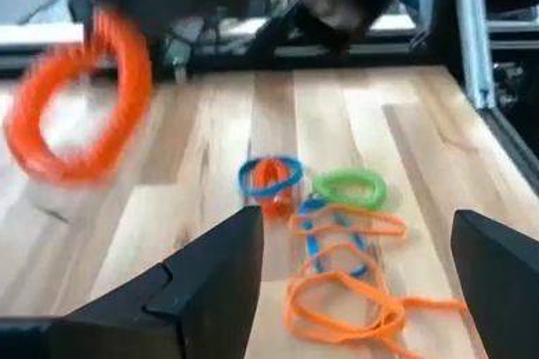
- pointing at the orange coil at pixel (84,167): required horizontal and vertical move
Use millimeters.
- Just 82 millimeters to the left and 6 millimeters up.
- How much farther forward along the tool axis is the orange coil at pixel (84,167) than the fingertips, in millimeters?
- Approx. 30 millimeters.
